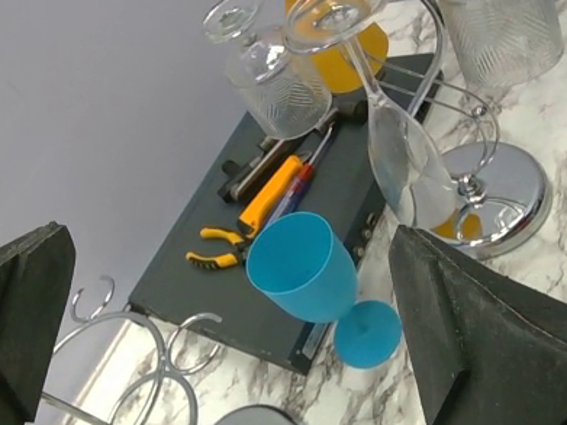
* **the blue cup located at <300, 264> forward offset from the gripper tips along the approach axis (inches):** 8
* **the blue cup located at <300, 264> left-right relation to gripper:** right
